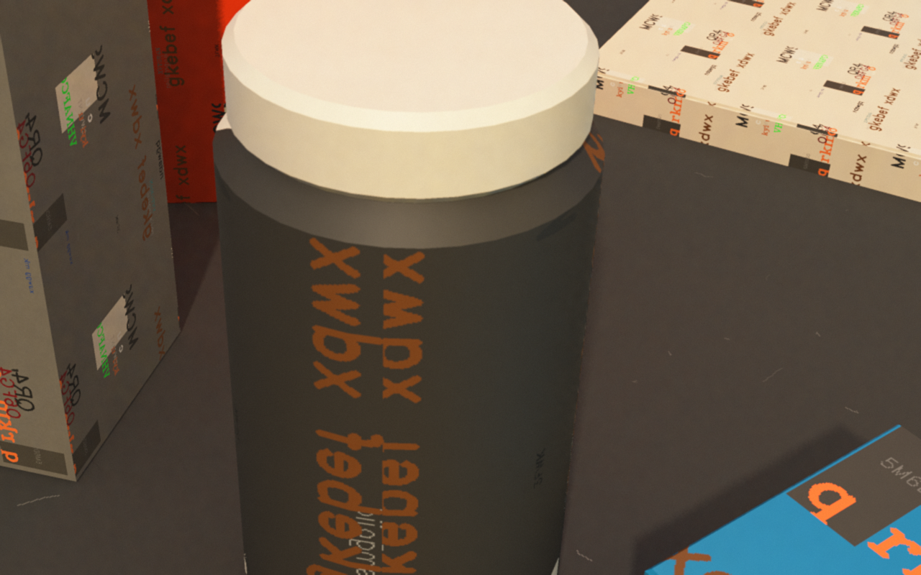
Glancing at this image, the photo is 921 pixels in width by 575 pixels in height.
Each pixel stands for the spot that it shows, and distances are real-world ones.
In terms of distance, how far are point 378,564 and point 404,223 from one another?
0.228 ft

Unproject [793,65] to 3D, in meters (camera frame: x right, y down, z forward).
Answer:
(0.116, -0.078, 0.481)

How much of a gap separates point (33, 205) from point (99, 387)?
0.061 metres

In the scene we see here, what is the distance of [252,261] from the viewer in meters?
0.216

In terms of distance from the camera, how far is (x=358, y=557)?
0.789 ft

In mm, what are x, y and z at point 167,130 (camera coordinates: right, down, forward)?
(-86, -46, 406)

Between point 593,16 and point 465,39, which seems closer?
point 465,39

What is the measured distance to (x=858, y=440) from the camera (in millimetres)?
344

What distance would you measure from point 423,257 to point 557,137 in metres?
0.027

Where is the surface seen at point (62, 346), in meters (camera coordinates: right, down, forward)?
(-0.087, 0.013, 0.302)

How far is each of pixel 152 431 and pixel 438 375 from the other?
0.465 ft

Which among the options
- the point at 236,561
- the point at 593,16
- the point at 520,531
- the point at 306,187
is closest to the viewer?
the point at 306,187

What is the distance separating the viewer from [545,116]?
20.1 cm

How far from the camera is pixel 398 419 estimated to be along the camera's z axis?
0.221m

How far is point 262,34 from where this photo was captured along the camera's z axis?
0.698 feet

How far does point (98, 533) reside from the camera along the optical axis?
309mm

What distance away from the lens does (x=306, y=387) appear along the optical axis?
0.729 ft

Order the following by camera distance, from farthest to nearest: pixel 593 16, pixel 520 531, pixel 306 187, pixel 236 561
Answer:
pixel 593 16 > pixel 236 561 > pixel 520 531 > pixel 306 187

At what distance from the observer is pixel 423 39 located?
213 mm

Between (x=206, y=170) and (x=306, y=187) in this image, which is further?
(x=206, y=170)

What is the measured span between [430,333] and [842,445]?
0.548 feet

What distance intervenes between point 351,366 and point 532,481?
4.5cm

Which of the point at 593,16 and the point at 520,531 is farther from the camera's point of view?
the point at 593,16
